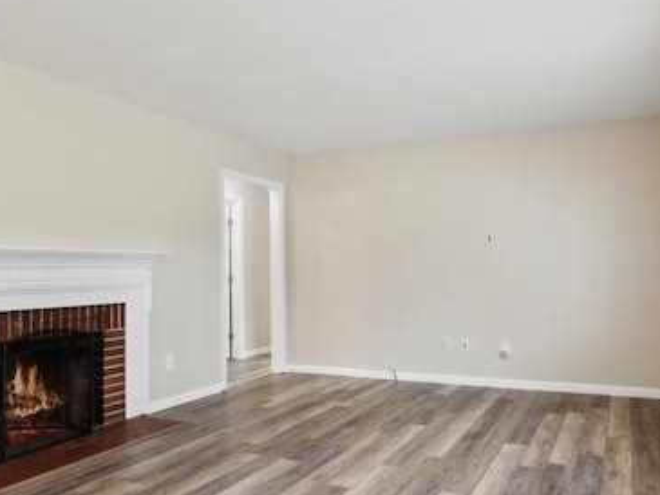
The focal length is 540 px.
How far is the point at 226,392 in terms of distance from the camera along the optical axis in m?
5.10

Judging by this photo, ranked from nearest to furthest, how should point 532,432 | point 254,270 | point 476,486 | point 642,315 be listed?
1. point 476,486
2. point 532,432
3. point 642,315
4. point 254,270

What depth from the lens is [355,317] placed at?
5740mm

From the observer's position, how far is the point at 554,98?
157 inches

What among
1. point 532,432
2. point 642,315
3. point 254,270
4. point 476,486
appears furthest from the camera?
point 254,270

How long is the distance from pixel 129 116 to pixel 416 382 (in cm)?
351

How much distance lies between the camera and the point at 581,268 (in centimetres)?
464

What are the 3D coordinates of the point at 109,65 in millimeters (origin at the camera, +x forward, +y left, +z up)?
(3573, 1349, 1120)

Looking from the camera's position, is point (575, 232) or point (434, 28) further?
point (575, 232)

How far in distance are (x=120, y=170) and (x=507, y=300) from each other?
349cm

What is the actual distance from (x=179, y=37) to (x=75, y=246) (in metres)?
1.71

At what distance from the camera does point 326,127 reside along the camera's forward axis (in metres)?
4.96

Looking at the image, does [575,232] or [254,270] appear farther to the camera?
[254,270]

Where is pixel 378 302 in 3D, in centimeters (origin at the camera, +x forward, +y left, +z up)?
(562, -53, -59)

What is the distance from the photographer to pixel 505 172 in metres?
5.03

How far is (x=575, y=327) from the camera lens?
183 inches

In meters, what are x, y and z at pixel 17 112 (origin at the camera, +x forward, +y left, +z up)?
(3.67, 1.95, 0.84)

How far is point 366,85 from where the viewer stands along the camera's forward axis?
383 centimetres

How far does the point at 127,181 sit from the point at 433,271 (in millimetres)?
2865

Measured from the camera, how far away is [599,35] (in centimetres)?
291

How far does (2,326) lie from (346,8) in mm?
2789

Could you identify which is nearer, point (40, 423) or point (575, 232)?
point (40, 423)

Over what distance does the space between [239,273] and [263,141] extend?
2317 mm
